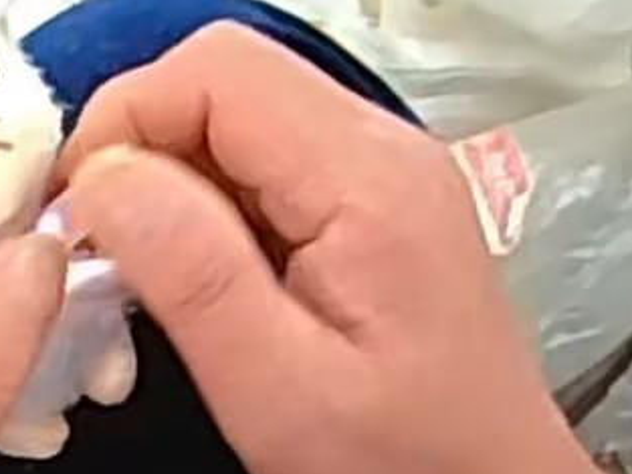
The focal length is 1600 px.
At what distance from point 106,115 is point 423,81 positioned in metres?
0.368

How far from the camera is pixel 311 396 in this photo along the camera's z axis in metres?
0.299

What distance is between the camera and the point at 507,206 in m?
0.642

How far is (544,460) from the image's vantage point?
32.5cm

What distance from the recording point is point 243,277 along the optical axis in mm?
299

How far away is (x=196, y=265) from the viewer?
29.8 centimetres

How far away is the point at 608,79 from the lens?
680 mm

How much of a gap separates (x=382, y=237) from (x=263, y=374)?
34 millimetres

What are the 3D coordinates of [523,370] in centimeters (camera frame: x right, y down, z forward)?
(4.1, 2.7, 33.0)

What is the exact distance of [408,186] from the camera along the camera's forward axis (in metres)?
0.309

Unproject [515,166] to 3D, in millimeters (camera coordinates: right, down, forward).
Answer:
(77, -27, 648)

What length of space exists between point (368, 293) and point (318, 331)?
1.2 cm

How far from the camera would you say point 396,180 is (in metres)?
0.309

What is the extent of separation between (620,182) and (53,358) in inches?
14.23

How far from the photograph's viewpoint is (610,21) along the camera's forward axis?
0.595 metres

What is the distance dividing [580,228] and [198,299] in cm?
37.1

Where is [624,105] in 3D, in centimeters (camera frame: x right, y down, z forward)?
(12.0, -5.1, 66.3)

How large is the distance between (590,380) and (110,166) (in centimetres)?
38.4
